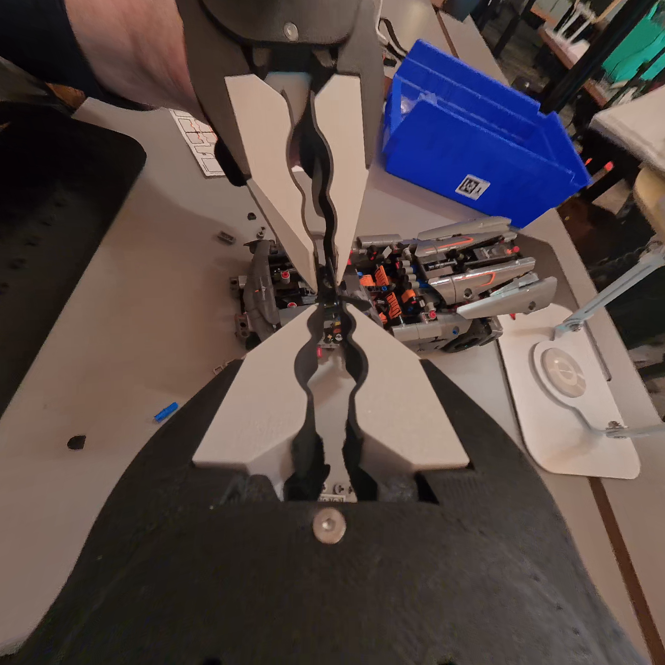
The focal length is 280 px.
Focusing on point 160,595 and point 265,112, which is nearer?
point 160,595

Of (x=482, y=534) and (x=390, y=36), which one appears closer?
(x=482, y=534)

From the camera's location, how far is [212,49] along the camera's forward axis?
119 mm

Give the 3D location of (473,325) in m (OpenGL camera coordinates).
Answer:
(0.140, 0.007, -0.277)

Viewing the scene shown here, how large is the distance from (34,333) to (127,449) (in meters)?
0.103

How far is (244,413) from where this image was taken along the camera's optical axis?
0.246 feet

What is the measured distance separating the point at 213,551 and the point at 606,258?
237.7 centimetres

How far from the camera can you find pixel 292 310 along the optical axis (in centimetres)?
21.4

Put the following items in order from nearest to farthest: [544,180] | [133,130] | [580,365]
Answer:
[133,130] < [580,365] < [544,180]

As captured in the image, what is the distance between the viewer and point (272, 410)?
0.248 feet

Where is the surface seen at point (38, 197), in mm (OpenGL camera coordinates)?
(-233, 107, -221)

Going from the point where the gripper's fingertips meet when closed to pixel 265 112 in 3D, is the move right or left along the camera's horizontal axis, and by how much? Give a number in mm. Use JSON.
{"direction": "left", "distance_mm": 31}

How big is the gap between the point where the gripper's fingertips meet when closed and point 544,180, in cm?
44.4

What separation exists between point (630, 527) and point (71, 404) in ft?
1.666

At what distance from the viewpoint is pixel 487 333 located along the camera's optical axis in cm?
28.9

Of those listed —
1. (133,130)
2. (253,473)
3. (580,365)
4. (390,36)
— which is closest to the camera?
(253,473)

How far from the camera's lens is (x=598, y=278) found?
1602 millimetres

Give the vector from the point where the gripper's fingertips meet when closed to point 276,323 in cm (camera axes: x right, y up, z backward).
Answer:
(-4.2, -0.8, -5.6)

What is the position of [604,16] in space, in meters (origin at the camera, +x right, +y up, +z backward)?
(1.814, 2.107, -1.858)

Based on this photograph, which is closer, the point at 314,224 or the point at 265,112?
the point at 265,112

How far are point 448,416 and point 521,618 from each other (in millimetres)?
40

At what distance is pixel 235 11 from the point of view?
0.377ft

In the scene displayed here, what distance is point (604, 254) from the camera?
1683 millimetres

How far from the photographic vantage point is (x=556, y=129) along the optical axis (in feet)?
1.576

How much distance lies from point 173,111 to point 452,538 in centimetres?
47.5

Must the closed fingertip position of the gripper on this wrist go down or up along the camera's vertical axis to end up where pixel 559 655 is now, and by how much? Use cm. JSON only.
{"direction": "down", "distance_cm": 5.8}

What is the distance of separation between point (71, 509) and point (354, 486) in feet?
0.590
